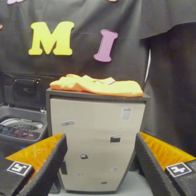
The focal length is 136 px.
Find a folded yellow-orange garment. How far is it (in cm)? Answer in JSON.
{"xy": [97, 85], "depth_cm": 56.0}
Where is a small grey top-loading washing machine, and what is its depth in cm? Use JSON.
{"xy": [13, 131], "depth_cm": 48.3}
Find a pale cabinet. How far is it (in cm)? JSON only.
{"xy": [96, 139], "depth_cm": 53.6}
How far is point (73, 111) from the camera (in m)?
0.491
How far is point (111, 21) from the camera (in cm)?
102.8
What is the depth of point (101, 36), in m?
1.038
